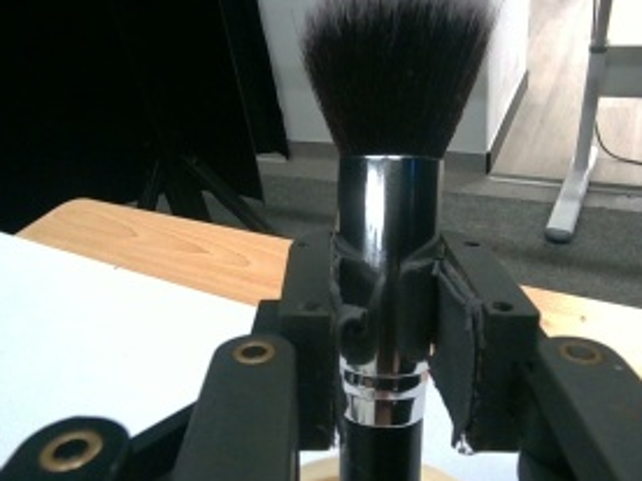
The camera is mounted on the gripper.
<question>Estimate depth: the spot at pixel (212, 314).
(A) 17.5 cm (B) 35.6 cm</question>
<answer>B</answer>
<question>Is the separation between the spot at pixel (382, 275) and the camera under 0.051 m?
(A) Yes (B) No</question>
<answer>B</answer>
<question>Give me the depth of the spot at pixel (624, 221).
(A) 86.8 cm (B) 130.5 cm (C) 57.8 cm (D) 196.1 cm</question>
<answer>B</answer>
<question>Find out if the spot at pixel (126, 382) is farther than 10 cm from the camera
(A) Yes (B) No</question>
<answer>A</answer>
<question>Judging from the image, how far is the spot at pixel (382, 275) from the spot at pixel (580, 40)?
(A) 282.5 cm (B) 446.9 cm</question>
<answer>A</answer>
